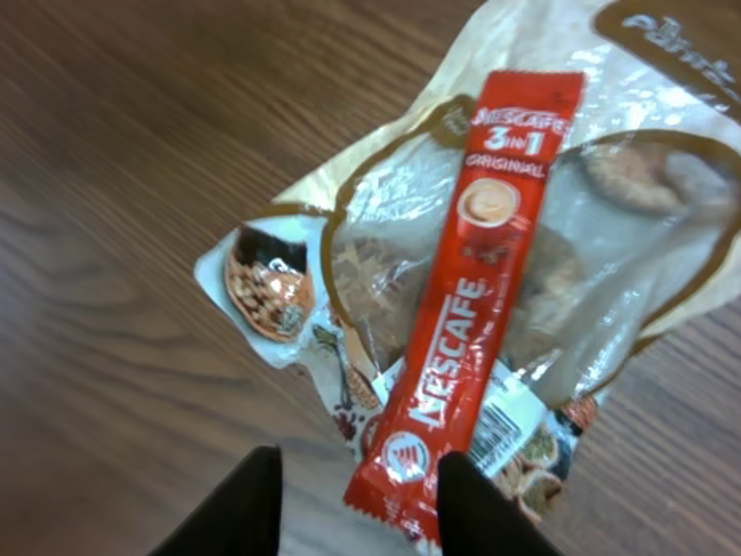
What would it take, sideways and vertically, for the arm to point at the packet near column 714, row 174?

Right 11.2 cm, then up 3.5 cm

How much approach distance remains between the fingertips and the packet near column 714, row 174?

Approximately 9.3 cm

